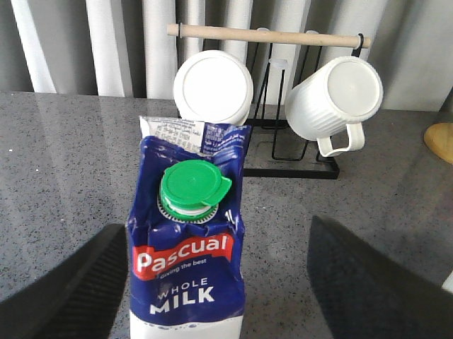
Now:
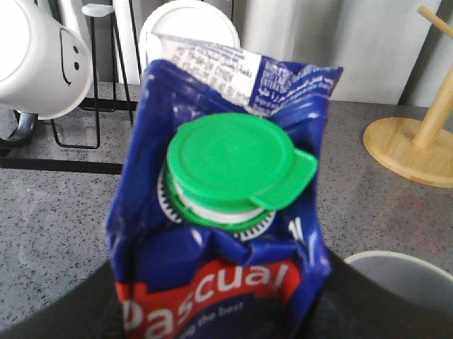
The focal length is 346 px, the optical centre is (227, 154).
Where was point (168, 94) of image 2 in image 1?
moved
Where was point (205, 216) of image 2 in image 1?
moved
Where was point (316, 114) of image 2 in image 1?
moved
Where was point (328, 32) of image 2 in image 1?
[394, 58]
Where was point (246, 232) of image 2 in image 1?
moved
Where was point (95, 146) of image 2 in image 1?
hidden
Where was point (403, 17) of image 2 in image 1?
[451, 46]
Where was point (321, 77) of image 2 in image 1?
moved
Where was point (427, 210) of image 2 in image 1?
out of view
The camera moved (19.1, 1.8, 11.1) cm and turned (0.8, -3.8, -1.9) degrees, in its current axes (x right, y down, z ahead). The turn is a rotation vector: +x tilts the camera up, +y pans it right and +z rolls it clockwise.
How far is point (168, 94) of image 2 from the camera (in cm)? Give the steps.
Match in image 1: it moved, so can't triangulate
Depth ≈ 8.0 cm
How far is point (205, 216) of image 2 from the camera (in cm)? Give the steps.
Match in image 1: it moved, so can't triangulate
Depth ≈ 7.2 cm
